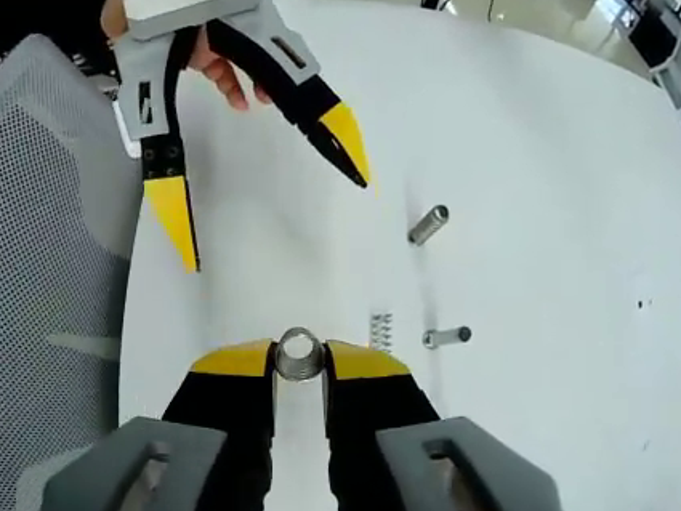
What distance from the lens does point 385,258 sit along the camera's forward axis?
0.950 ft

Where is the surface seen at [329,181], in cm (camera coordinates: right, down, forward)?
(-1.0, -6.7, 30.7)

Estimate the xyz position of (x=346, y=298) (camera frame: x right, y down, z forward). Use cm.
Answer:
(0.6, 3.5, 27.2)

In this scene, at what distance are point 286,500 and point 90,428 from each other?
17.6cm

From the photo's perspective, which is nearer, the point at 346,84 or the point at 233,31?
the point at 233,31

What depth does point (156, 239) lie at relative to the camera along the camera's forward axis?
10.35 inches

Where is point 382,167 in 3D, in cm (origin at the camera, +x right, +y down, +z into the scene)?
(4.2, -8.4, 32.2)

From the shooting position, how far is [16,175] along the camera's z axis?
15.7cm

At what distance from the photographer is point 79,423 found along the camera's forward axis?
0.199 meters

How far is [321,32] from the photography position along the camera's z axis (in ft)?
1.262

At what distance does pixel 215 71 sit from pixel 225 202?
118mm

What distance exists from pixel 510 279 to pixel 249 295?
0.240 meters

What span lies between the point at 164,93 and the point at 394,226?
0.718 feet

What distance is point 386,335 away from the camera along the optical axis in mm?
266

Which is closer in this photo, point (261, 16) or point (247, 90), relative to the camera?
point (261, 16)

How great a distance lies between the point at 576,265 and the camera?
323mm

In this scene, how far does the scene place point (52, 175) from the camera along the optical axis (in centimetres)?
18.9

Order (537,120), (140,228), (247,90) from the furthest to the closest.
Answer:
1. (537,120)
2. (247,90)
3. (140,228)

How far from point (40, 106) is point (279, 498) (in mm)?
353

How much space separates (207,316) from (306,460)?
0.137 metres

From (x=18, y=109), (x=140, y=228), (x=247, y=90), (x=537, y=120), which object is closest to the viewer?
(x=18, y=109)

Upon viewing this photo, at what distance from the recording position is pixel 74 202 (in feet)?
0.703

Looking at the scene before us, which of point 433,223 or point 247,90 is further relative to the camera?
point 247,90
